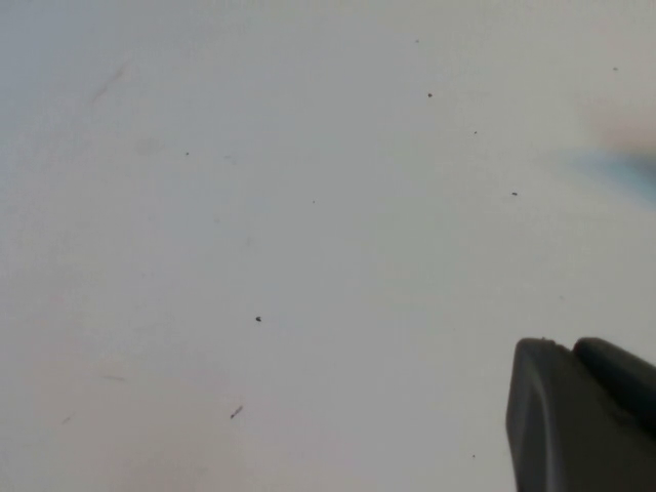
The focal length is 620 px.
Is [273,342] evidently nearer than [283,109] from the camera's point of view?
Yes

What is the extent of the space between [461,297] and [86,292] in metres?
0.186

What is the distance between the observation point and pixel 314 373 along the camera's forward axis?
0.891 ft

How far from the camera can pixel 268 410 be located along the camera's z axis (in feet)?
0.854

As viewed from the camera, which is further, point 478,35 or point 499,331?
point 478,35

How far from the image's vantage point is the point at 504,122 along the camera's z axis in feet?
1.280

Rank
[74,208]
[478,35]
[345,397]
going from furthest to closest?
[478,35]
[74,208]
[345,397]

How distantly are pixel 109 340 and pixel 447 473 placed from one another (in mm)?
164

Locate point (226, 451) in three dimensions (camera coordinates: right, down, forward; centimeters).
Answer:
(-3.9, 7.9, 24.9)

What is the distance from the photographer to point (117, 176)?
36.9 cm

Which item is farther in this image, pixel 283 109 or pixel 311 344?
pixel 283 109

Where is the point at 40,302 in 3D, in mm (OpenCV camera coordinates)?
(-142, 24, 312)

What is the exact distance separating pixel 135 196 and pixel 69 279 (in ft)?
0.208

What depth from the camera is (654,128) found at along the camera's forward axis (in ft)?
1.256

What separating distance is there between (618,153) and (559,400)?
1.046 feet

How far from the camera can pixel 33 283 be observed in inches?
12.63

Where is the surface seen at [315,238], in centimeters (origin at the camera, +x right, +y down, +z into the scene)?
(-0.5, -0.9, 32.9)

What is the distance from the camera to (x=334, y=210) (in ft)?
1.125

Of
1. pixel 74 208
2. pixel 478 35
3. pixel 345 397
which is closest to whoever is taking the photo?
pixel 345 397

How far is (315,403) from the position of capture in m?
0.261

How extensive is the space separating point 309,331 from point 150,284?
88mm

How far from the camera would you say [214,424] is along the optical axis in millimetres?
257

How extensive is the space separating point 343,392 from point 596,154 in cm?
21.5
